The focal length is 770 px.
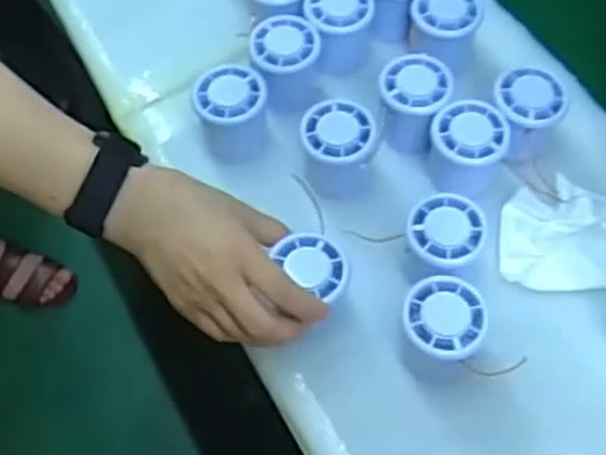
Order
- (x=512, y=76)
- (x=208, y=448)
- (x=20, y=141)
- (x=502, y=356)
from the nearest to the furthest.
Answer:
(x=20, y=141) → (x=502, y=356) → (x=512, y=76) → (x=208, y=448)

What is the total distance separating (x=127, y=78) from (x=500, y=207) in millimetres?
338

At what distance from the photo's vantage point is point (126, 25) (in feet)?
2.322

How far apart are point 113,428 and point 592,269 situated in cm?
102.8

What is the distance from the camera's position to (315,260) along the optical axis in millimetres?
509

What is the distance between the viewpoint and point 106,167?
0.477 m

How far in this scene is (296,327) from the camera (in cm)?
49.0

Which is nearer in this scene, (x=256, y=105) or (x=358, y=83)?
(x=256, y=105)

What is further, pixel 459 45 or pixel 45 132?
pixel 459 45

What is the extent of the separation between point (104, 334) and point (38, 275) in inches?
6.41

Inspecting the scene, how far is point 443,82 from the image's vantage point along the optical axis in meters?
0.582

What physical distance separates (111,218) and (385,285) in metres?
0.196

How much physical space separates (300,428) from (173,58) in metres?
0.351

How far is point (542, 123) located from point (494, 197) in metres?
0.066

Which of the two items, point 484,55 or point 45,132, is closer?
point 45,132

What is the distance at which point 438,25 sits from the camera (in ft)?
1.993

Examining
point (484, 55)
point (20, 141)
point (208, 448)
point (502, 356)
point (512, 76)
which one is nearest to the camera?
point (20, 141)

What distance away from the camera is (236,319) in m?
0.479

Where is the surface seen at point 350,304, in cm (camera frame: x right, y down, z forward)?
(3.4, 5.5, 54.7)

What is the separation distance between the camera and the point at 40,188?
48.2cm

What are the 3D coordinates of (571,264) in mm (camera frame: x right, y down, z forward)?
(192, 27, 548)

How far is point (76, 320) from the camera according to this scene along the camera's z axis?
140.2 cm

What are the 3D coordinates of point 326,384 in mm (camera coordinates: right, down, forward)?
(17, 110, 537)
